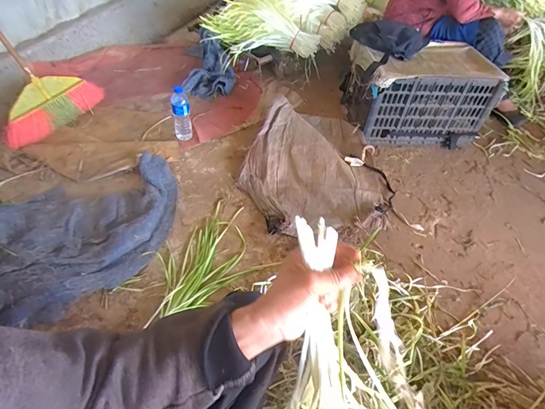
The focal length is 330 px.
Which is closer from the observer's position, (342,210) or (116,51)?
(342,210)

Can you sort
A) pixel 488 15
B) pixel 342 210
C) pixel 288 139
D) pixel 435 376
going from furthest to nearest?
1. pixel 488 15
2. pixel 288 139
3. pixel 342 210
4. pixel 435 376

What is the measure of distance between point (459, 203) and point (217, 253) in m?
0.868

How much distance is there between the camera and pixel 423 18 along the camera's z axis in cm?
151.4

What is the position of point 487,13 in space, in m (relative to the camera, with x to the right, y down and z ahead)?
(0.893, -0.790, 1.376)

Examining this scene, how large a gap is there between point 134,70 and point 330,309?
1574 mm

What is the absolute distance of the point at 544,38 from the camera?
4.818 feet

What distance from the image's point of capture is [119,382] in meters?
0.328

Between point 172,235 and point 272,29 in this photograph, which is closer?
point 172,235

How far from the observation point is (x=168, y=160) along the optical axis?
47.88 inches

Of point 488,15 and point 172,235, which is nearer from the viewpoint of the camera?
point 172,235

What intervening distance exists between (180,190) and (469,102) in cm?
114.9

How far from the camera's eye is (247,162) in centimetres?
120.3

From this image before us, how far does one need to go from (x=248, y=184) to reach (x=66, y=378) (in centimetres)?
89.3

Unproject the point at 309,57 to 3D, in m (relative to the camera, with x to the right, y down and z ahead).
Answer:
(0.182, -0.711, 1.612)

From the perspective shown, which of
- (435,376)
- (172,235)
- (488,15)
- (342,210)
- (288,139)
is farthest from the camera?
(488,15)

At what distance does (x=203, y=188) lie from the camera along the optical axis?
1.130 meters

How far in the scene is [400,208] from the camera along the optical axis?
1.148 m

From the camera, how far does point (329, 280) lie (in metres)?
0.345

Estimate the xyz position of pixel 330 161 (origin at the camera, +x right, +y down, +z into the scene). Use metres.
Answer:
(0.212, -0.158, 1.223)

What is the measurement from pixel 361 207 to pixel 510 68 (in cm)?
124.1

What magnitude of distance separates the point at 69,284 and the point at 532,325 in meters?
1.200

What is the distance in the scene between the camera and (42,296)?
0.804 metres
